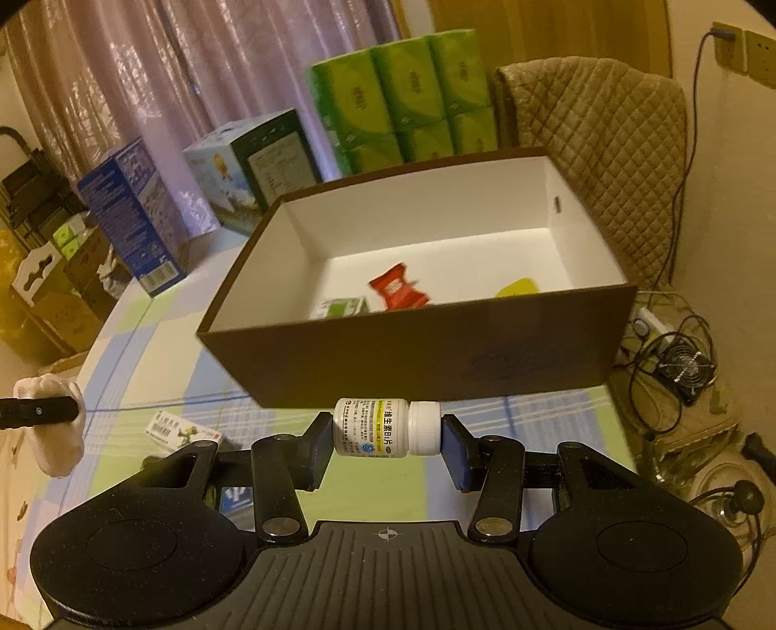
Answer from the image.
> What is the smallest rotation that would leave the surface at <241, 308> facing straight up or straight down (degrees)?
88°.
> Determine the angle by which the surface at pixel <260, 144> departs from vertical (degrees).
1°.
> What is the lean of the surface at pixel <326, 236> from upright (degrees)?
1°.
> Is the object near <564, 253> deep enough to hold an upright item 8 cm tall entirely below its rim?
Yes.
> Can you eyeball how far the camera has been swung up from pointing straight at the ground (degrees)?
47°.
